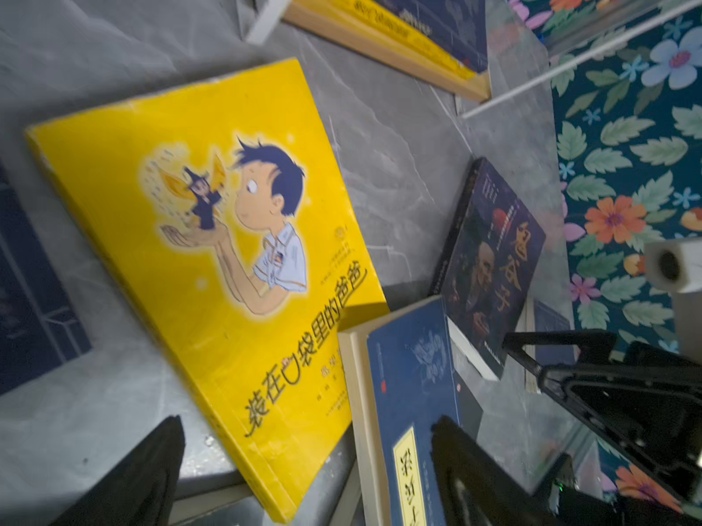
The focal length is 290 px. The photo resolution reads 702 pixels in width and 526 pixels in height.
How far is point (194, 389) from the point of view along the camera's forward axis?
13.3 cm

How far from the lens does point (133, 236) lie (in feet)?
0.39

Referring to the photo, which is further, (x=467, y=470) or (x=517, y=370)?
(x=517, y=370)

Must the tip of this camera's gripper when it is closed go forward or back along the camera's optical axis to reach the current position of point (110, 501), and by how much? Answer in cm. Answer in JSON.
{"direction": "back", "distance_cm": 3.7}

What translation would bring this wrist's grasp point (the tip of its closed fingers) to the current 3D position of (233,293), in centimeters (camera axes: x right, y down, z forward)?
(-5.0, -3.7, 5.9)

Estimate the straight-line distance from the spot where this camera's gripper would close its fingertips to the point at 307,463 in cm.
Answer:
9.8

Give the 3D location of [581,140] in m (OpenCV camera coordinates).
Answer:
(0.485, -0.246, 0.710)

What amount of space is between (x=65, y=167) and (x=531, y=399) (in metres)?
0.58

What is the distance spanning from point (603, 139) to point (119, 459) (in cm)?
89.7

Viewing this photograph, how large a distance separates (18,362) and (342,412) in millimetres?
168

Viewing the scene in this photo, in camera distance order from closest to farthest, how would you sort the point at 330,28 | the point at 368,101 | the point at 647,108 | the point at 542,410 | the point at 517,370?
the point at 330,28 → the point at 368,101 → the point at 517,370 → the point at 542,410 → the point at 647,108

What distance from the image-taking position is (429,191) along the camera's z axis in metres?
0.33

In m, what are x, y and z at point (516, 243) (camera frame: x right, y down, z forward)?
(0.209, -0.023, 0.414)

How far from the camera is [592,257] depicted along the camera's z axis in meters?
0.71

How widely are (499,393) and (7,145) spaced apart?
1.620ft

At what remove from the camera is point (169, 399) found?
0.14 m

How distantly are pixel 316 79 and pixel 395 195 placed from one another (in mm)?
115

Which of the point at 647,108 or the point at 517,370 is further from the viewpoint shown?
the point at 647,108

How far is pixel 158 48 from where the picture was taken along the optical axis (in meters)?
0.15

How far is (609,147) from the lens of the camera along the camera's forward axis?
26.80 inches

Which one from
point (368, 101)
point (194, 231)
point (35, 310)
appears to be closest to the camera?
point (35, 310)

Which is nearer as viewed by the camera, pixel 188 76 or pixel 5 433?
pixel 5 433

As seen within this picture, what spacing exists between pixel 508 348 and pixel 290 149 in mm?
240

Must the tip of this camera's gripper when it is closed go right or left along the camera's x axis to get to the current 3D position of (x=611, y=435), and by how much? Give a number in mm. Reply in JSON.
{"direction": "right", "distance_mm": 165}

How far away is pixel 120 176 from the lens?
11.8 cm

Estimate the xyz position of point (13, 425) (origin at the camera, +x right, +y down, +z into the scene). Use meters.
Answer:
(-0.134, 0.061, 0.098)

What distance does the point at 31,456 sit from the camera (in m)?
0.10
